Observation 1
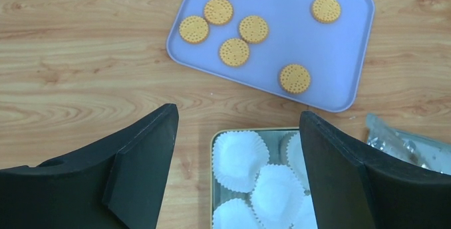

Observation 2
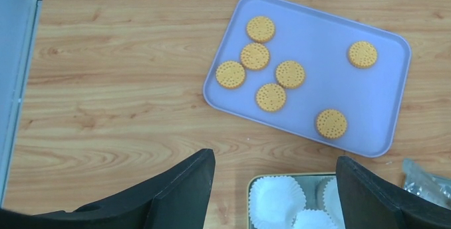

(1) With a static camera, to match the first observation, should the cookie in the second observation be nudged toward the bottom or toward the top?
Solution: toward the top
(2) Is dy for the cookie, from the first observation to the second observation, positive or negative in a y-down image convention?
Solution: positive
